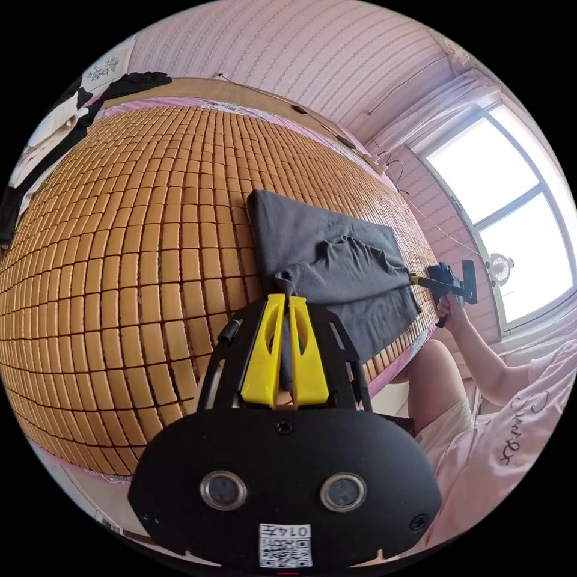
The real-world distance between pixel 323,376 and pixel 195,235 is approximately 26 centimetres.
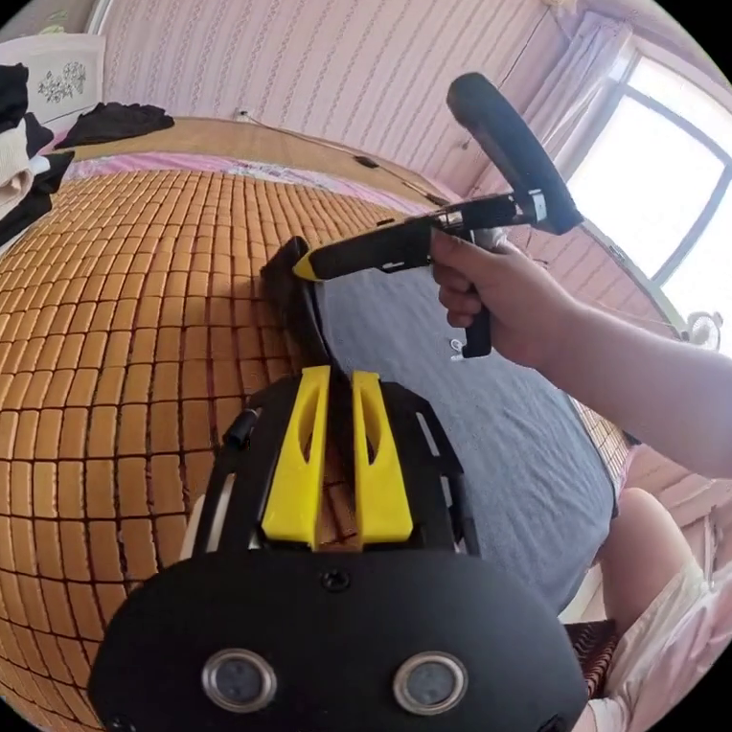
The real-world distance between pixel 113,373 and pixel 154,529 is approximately 16 centimetres.
